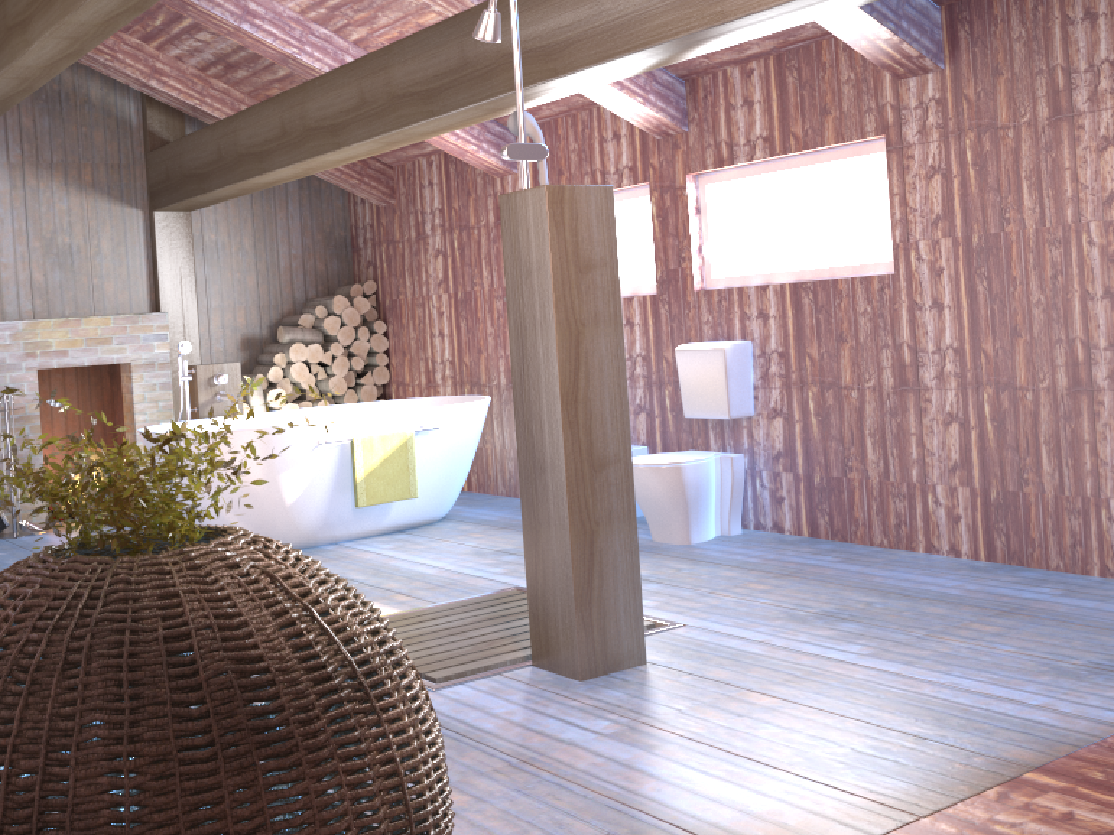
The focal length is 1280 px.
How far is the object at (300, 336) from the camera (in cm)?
885.3
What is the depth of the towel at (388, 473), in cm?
652.4
